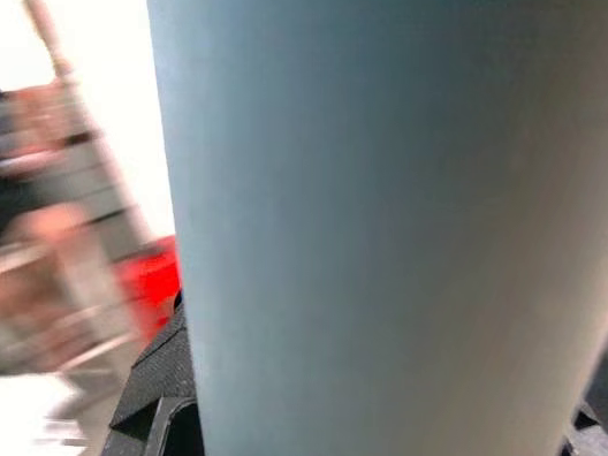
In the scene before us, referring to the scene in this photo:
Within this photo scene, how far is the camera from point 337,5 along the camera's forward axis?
0.112 feet

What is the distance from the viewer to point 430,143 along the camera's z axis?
1.49 inches

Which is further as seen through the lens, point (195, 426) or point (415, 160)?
point (195, 426)

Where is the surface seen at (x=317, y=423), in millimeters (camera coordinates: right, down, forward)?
(1, 23, 55)

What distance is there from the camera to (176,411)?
0.202 feet

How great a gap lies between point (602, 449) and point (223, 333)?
2.14 inches

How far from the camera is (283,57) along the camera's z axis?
0.04 m

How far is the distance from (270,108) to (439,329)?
27 millimetres

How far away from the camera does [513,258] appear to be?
0.143 feet

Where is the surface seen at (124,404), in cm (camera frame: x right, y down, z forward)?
(-2.5, 2.5, 6.5)

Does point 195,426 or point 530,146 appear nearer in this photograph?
point 530,146

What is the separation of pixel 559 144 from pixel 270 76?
0.03 metres

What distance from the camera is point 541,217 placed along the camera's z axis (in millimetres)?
42

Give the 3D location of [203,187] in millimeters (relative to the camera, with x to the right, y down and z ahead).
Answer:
(-11, -4, 48)

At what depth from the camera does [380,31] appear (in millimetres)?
35

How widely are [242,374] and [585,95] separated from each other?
0.146 ft

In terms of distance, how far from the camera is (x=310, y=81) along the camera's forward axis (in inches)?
1.47

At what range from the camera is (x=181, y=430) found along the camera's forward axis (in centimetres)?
6.2

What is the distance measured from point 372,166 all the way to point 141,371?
0.05 m
